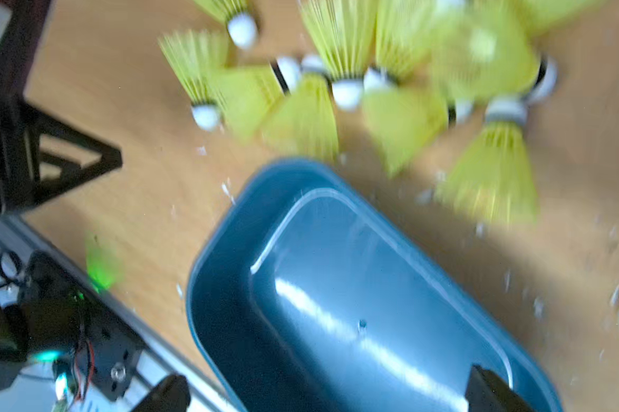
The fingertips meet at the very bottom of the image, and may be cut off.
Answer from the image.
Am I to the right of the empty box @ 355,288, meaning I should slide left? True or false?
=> False
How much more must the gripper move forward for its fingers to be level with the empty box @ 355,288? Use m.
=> 0.162 m
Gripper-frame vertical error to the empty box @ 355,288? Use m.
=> Down 0.106 m
